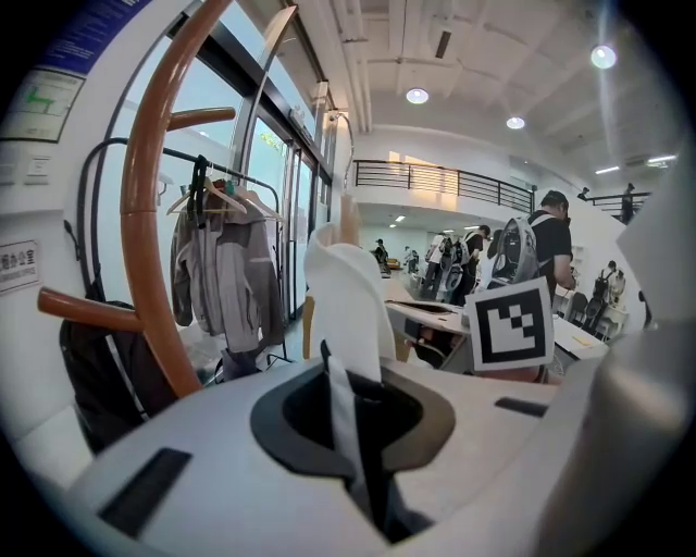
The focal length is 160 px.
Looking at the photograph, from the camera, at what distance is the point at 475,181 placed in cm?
361.2

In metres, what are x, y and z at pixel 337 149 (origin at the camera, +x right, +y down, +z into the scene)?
(-0.195, -2.851, 3.167)

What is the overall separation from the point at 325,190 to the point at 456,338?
3694mm

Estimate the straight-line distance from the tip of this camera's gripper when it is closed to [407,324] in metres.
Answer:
0.08

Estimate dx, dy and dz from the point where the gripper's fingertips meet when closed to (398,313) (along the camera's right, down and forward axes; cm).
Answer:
(5.2, -0.9, 7.2)

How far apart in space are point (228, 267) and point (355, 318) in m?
0.80

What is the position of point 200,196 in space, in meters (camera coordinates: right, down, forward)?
(-0.570, -0.312, 0.480)

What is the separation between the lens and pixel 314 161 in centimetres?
229.1

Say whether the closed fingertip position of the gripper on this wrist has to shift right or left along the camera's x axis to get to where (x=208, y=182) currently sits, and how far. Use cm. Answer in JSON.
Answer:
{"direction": "left", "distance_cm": 56.8}

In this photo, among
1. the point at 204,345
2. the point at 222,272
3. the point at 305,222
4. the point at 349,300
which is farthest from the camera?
the point at 305,222

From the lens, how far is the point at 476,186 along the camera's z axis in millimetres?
3635

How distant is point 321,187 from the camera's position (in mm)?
2993

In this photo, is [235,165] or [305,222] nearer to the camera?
[235,165]

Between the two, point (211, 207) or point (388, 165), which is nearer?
point (211, 207)

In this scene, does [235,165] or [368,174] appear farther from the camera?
[368,174]

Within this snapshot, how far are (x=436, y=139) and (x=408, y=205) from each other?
7.527 ft

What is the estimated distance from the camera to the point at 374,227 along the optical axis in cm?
571.3

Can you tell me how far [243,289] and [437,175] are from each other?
209.59 inches

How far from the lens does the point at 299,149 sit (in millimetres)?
1732

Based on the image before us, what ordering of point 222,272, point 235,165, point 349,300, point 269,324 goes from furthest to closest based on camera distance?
point 235,165 → point 269,324 → point 222,272 → point 349,300

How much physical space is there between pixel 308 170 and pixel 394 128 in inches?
151.42

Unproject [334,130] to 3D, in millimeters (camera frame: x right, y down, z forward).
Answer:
(-272, -3344, 3023)

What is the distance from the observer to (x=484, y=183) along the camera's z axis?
354.9 centimetres

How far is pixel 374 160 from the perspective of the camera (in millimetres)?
4171

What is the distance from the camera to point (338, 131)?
3.04 metres

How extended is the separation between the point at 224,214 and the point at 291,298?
1749mm

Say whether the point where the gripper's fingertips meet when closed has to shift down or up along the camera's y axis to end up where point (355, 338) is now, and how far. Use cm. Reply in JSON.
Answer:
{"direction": "up", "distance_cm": 2.0}
